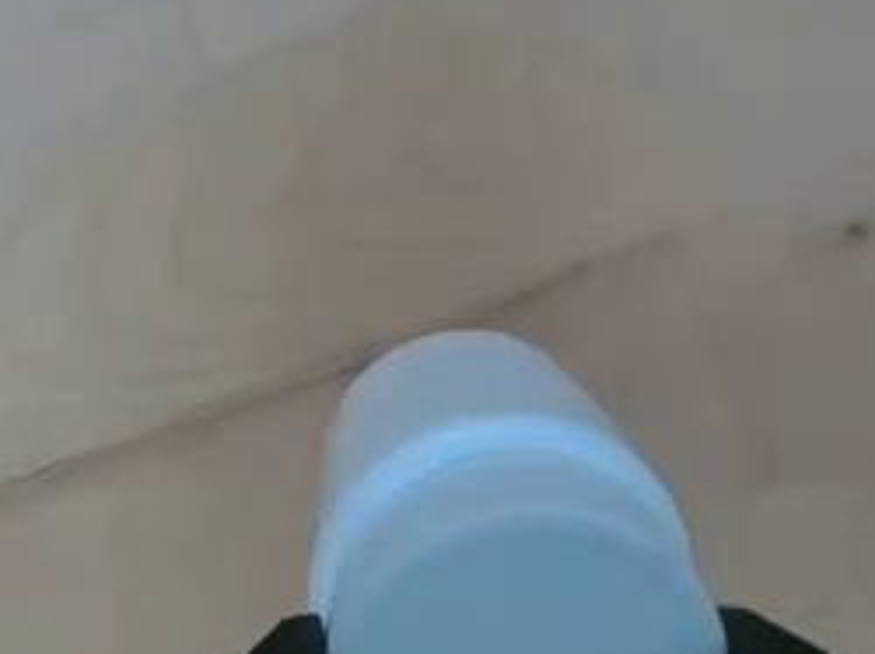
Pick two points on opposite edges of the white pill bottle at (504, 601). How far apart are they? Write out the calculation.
True size ≈ 3.2 cm
Edge pixels: (327, 629), (697, 571)
Apparent size = √((697 − 327)² + (629 − 571)²) = 375 px
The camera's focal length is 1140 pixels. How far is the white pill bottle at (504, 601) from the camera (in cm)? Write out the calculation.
Distance from the camera = focal length × true size / apparent size = 1140 × 3.2 / 375 = 9.7 cm
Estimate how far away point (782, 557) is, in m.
0.20
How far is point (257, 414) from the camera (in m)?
0.20
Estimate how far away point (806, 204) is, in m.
0.19
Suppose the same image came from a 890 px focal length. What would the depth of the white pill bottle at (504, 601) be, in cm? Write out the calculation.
Distance from the camera = focal length × true size / apparent size = 890 × 3.2 / 375 = 7.6 cm
